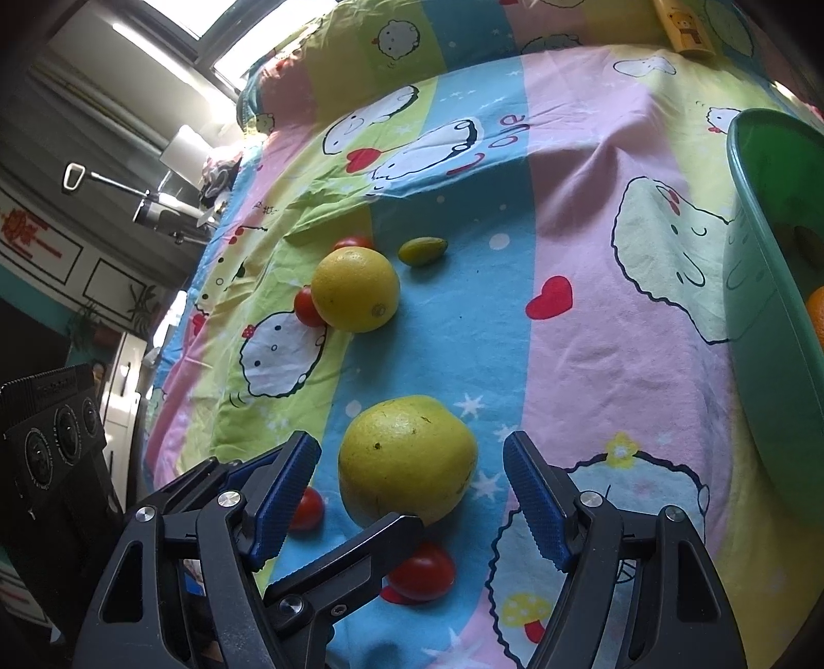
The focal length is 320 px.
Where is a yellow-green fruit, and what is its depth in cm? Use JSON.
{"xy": [407, 456], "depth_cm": 10.4}
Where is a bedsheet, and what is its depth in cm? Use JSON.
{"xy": [565, 156], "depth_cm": 14.7}
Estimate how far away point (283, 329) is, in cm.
23.9
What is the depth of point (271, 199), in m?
0.389
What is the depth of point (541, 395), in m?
0.135
